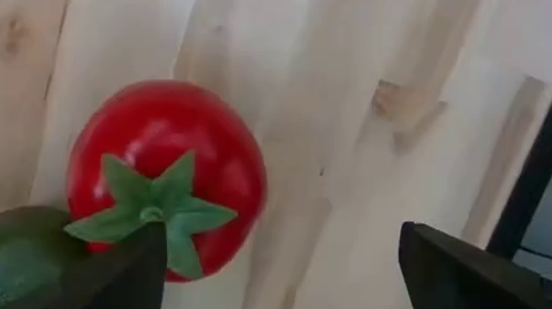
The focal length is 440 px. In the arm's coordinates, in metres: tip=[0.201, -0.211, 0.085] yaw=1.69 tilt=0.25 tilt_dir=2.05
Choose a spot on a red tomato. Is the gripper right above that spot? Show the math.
Red tomato: at (163, 118)
Where the gripper would land: (251, 194)
Gap right in the image: about -0.027 m
Gap up in the image: about 0.025 m
Image right, in the arm's axes = (cos(yaw), sin(yaw)) = (cos(1.69), sin(1.69)) = (-0.119, 0.993)
Image up, in the arm's axes = (-sin(yaw), cos(yaw)) = (-0.993, -0.119)
Move = gap right * image right + gap up * image up = -0.027 * (-0.119, 0.993) + 0.025 * (-0.993, -0.119) = (-0.022, -0.030) m
Goal = tip + move = (0.201, -0.211) + (-0.022, -0.030) = (0.179, -0.241) m
Length of the move = sqrt((-0.022)^2 + (-0.030)^2) = 0.037 m
Lined up (within 0.02 m)? 0.037 >= 0.02, so no
